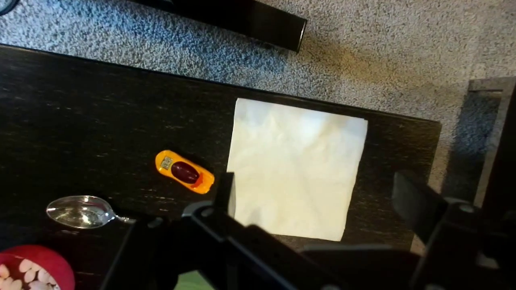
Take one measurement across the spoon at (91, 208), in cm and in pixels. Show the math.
Physical span: about 4.1 cm
Edges: (91, 195), (91, 228)
Span in the image = 228 - 195 = 33 px
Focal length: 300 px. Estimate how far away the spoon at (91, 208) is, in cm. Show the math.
Distance = focal length * physical span / span in the image = 300 * 4.1 / 33 = 37.3 cm
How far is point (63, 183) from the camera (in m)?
0.360
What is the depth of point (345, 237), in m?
0.390
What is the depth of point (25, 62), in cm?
33.6
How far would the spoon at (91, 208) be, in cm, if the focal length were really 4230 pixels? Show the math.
Distance = focal length * physical span / span in the image = 4230 * 4.1 / 33 = 525.5 cm
